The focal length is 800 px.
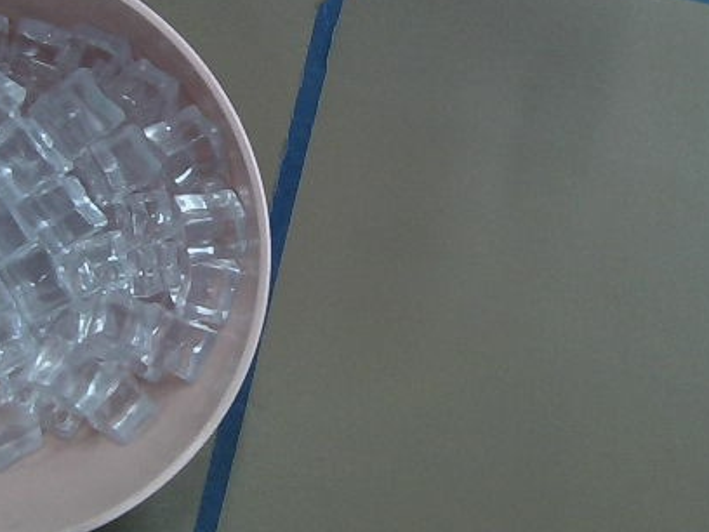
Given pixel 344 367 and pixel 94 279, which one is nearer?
pixel 94 279

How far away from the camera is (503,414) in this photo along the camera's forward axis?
14.80 inches

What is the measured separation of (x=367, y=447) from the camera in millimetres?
373

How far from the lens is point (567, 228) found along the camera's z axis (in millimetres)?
368

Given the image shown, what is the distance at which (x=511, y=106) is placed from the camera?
0.360m

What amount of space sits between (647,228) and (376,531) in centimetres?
18.6

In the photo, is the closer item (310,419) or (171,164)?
(171,164)

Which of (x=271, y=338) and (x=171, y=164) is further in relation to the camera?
(x=271, y=338)

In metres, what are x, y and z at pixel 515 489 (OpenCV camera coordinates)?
(0.074, 0.103, 0.381)

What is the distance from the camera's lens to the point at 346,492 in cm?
37.5

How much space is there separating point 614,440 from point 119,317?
23.1 centimetres

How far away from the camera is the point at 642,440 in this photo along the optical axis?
15.05 inches

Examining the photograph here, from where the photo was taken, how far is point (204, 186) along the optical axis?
305 mm

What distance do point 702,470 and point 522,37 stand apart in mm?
216

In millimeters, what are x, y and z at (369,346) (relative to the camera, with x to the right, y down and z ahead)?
(7, 37, 368)

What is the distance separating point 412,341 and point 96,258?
0.480ft

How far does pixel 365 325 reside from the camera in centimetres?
36.7

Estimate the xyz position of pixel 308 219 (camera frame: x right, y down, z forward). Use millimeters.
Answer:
(-21, -21, 359)

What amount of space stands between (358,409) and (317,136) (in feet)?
0.411

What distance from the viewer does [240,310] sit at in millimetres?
295

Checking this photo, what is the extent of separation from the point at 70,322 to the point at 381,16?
0.185m
